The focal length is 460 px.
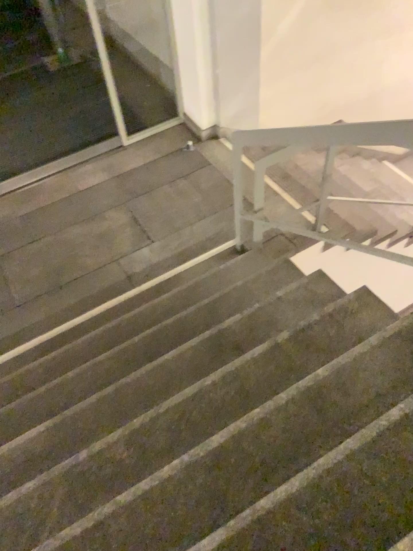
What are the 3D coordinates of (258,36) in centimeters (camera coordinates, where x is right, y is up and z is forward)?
(44, 195, 383)

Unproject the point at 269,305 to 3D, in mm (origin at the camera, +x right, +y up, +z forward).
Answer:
(339, -192, 2447)

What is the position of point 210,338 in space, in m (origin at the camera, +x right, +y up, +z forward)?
(0.03, -0.35, 2.35)

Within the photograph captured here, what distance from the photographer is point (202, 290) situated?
9.34ft

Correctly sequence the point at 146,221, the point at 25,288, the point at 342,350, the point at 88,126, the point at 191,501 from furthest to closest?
the point at 88,126
the point at 146,221
the point at 25,288
the point at 342,350
the point at 191,501

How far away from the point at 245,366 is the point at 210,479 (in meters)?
0.54

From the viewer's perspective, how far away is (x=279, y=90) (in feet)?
14.5

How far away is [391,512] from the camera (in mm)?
1267

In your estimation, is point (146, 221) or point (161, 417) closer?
point (161, 417)

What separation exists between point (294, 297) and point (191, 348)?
61 centimetres

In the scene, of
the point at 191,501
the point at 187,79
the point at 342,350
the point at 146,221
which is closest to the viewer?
the point at 191,501

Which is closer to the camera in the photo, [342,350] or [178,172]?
[342,350]

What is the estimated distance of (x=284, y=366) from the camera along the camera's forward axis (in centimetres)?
194

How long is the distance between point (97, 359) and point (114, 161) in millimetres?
2353

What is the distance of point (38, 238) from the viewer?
12.2 feet

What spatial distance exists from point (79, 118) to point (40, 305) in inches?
99.2

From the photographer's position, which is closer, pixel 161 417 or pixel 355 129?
pixel 355 129

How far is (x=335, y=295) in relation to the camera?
91.0 inches

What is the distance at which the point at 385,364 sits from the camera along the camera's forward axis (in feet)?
5.76

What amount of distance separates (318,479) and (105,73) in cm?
359

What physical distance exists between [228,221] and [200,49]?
145cm

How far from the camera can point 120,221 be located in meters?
3.78

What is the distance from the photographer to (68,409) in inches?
85.4
